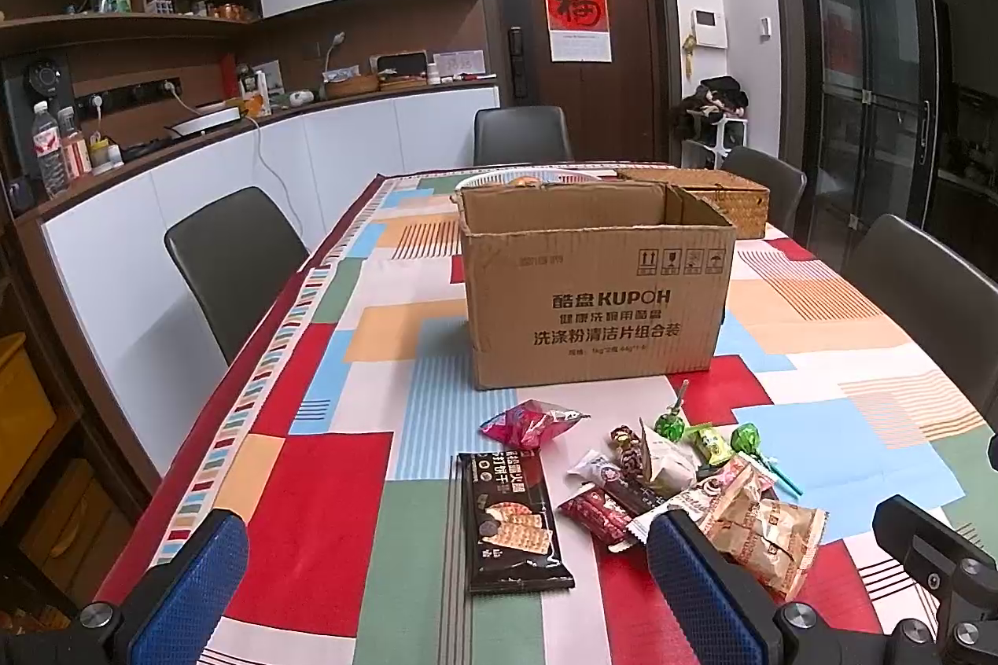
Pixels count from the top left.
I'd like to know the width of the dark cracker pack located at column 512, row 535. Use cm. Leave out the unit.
5.8
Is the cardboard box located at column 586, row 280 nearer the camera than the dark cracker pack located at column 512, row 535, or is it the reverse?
dark cracker pack
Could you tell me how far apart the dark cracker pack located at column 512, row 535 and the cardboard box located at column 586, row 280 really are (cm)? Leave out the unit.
20.4
